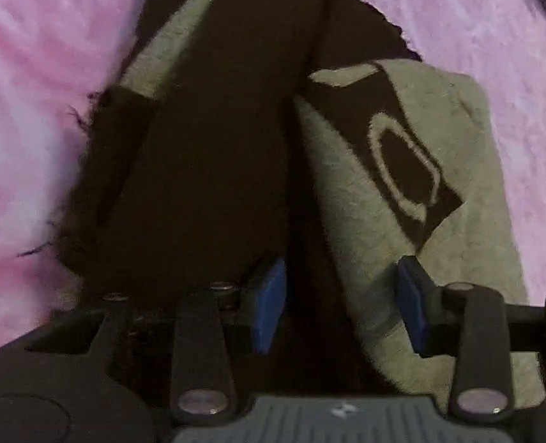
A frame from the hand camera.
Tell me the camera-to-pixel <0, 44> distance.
13.8 cm.
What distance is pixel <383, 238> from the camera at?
15.4 cm.
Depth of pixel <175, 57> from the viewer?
15.3 cm.
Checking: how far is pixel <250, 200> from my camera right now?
14.9 cm.
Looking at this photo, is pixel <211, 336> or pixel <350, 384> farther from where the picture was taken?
Pixel <350, 384>.
